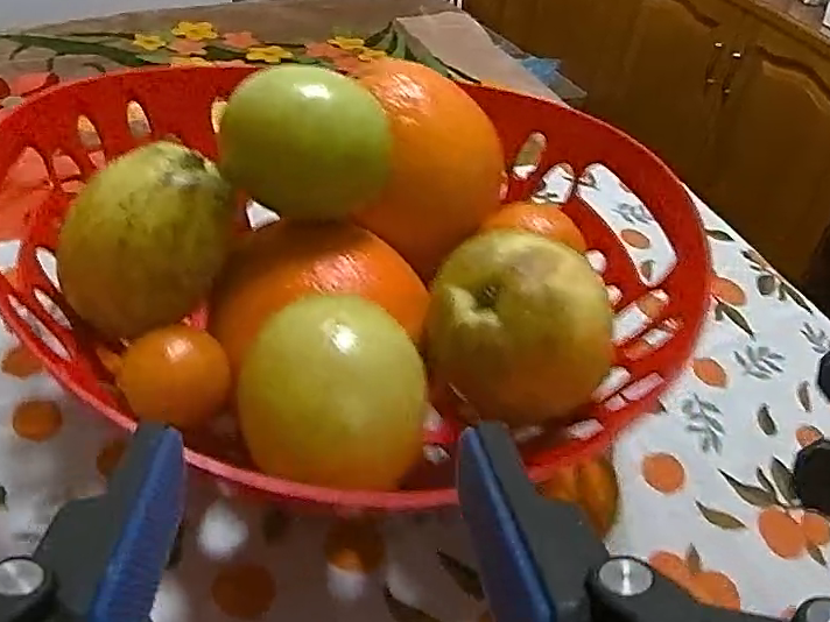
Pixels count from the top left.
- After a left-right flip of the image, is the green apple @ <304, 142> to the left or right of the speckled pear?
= left
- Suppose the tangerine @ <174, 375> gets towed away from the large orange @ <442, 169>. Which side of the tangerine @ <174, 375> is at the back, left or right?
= right
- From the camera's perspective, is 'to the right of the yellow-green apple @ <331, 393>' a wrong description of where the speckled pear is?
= yes
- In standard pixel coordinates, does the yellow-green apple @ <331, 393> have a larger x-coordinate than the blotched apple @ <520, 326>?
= no
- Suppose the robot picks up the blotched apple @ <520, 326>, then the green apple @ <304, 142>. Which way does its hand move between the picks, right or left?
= left
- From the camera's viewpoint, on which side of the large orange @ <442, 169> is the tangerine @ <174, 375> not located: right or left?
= right
